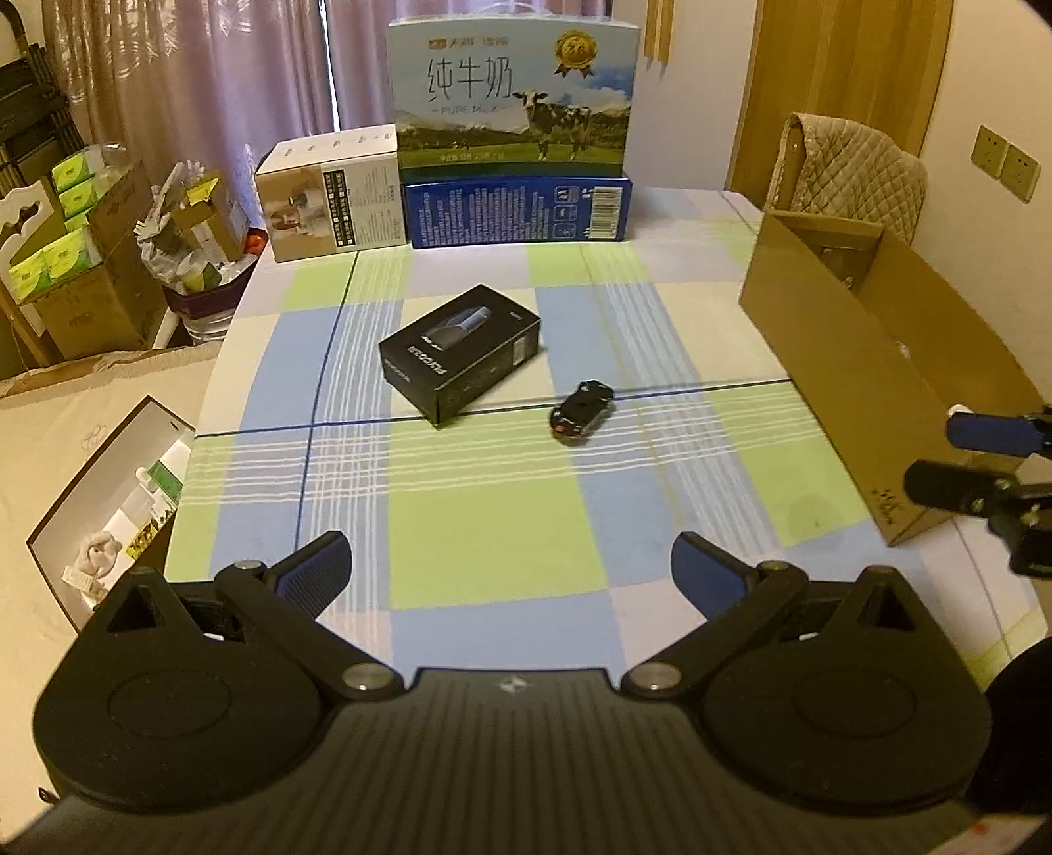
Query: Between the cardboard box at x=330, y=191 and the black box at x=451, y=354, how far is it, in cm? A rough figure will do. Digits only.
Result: 30
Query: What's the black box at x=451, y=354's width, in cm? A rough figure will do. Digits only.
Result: 9
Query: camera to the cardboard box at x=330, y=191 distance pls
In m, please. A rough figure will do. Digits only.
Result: 0.53
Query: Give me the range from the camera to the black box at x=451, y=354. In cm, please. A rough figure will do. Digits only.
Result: 41
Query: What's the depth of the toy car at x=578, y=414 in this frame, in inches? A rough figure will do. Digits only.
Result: 16
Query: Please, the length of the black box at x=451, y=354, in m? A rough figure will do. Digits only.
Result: 0.13
